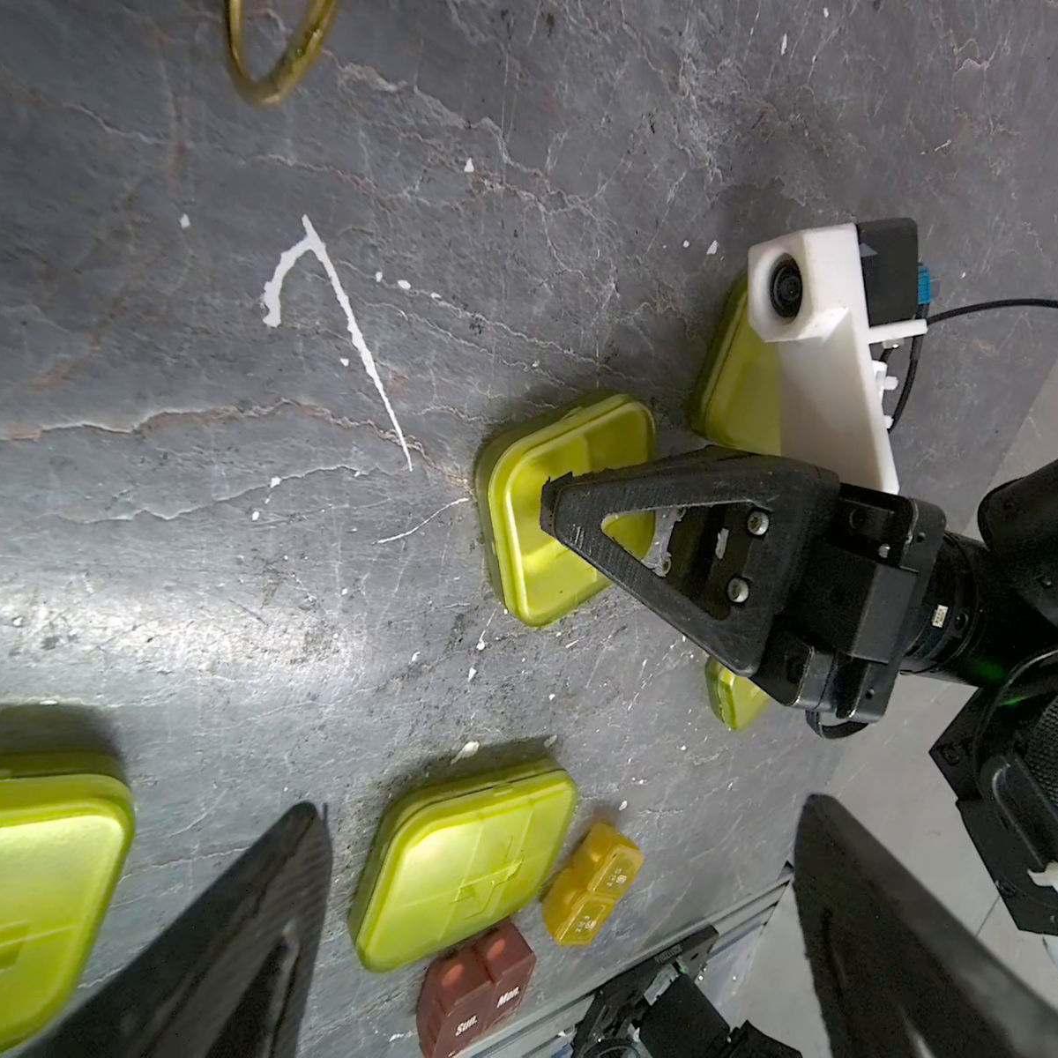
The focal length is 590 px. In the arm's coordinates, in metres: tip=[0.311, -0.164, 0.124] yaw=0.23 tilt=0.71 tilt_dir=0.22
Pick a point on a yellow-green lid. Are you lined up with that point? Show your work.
Yellow-green lid: at (466, 839)
Where the gripper would land, going straight down: (311, 554)
Gap right in the picture ≈ 0.031 m
Gap up in the picture ≈ -0.127 m
Picture right, in the arm's axes = (cos(yaw), sin(yaw)) = (cos(0.23), sin(0.23)) = (0.974, 0.228)
Picture up, in the arm's axes = (-sin(yaw), cos(yaw)) = (-0.228, 0.974)
Move = gap right * picture right + gap up * picture up = 0.031 * (0.974, 0.228) + (-0.127) * (-0.228, 0.974) = (0.059, -0.117) m
Target = tip + move = (0.311, -0.164) + (0.059, -0.117) = (0.370, -0.281) m
Length of the move = sqrt(0.059^2 + (-0.117)^2) = 0.131 m
Lined up (within 0.02 m)? 0.131 >= 0.02, so no
